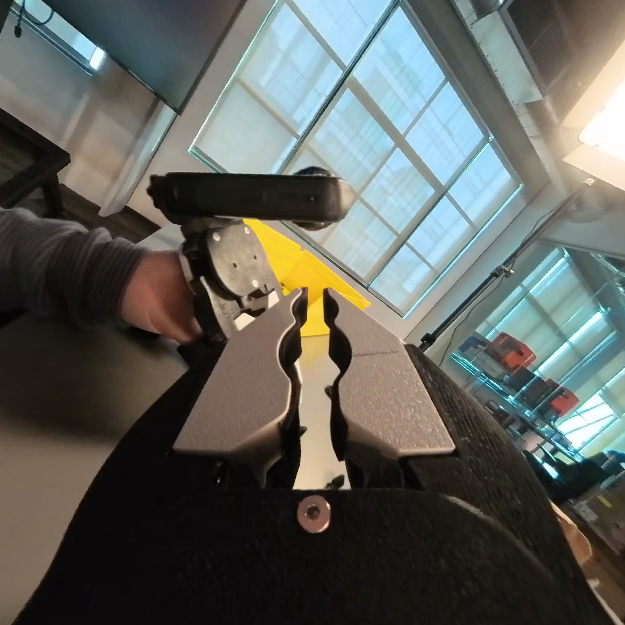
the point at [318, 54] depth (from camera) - 8.0 ft
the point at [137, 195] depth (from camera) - 8.1 ft
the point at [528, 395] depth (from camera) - 13.6 ft
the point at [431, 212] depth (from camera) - 10.6 ft
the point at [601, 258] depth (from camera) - 10.4 ft
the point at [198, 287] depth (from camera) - 0.6 ft
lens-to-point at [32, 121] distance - 6.6 ft
